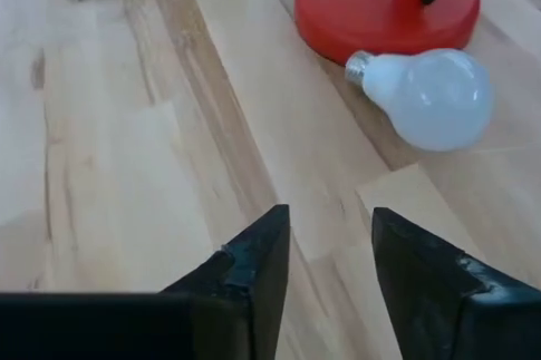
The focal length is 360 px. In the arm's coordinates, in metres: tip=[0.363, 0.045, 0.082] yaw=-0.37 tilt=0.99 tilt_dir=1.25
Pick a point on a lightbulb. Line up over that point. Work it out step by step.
Lightbulb: at (428, 87)
Spot straight below the gripper: (331, 301)
Error right in the picture ≈ 0.060 m
Error up in the picture ≈ 0.107 m
Picture right, in the arm's axes = (cos(yaw), sin(yaw)) = (cos(-0.37), sin(-0.37)) = (0.932, -0.362)
Picture up, in the arm's axes = (-sin(yaw), cos(yaw)) = (0.362, 0.932)
Move = error right × picture right + error up × picture up = 0.060 × (0.932, -0.362) + 0.107 × (0.362, 0.932) = (0.095, 0.078) m
Goal = tip + move = (0.363, 0.045) + (0.095, 0.078) = (0.458, 0.123) m
Length of the move = √(0.095² + 0.078²) = 0.123 m
Lined up already (within 0.02 m)? 0.123 ≥ 0.02, so no
